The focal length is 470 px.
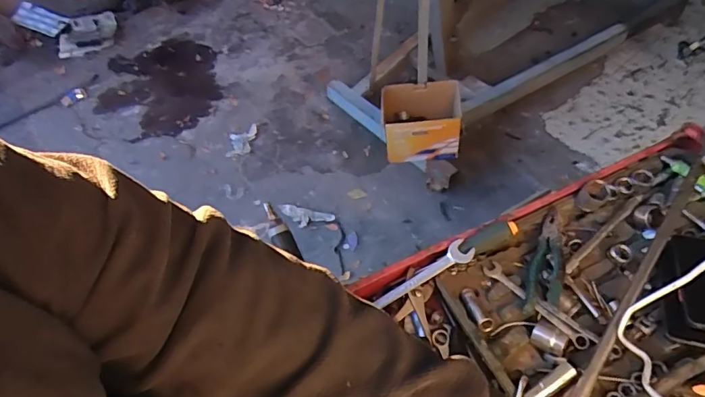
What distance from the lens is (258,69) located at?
7.455 ft

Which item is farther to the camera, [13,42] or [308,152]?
[13,42]

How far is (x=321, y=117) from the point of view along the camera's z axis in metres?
2.008

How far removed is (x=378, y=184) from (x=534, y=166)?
1.944 ft

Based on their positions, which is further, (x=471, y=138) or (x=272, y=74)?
(x=272, y=74)

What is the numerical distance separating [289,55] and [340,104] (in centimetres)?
52.1

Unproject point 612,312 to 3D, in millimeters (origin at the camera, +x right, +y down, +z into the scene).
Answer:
(384, 168, 697)

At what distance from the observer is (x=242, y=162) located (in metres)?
1.951

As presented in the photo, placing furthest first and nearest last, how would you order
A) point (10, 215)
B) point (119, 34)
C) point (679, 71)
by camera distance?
1. point (119, 34)
2. point (679, 71)
3. point (10, 215)

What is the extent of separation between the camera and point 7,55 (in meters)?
2.311

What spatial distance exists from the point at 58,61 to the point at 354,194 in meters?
1.637

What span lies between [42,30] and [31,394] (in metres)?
2.753

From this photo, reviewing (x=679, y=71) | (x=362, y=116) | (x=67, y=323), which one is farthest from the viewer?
(x=679, y=71)

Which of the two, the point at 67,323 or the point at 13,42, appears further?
the point at 13,42

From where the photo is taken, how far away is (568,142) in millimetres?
1870

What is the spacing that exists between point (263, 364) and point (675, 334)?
59.3cm

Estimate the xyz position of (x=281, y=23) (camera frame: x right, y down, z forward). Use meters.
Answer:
(-0.364, -0.892, 2.418)

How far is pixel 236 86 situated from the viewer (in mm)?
2156

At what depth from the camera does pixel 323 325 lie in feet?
1.020

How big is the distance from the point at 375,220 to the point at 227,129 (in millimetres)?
777

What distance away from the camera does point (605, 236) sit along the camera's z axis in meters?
0.766

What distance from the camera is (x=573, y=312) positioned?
699mm

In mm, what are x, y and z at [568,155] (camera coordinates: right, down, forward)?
(824, -163, 1801)
